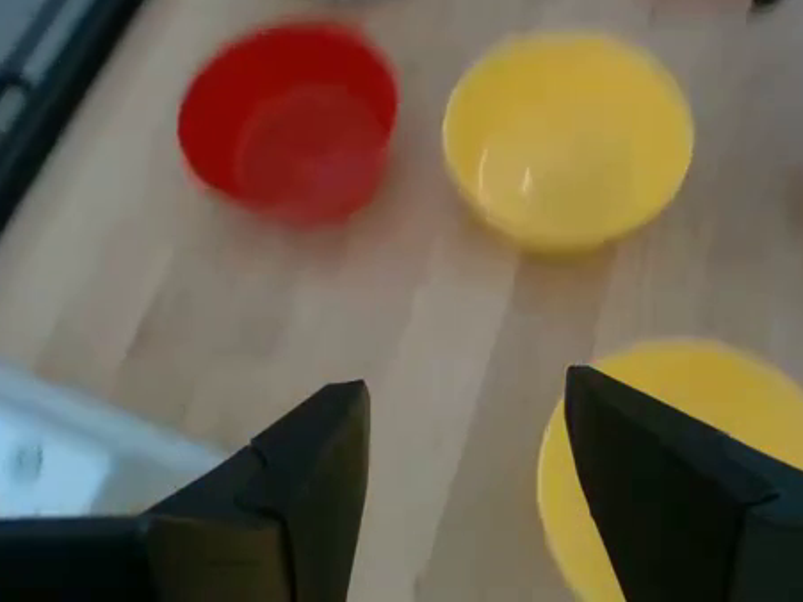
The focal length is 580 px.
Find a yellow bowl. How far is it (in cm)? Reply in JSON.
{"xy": [568, 120], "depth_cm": 33.3}
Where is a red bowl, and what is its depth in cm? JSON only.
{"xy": [287, 113], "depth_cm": 35.6}
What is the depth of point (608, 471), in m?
0.087
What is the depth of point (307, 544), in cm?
6.6
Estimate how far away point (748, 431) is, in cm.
24.3
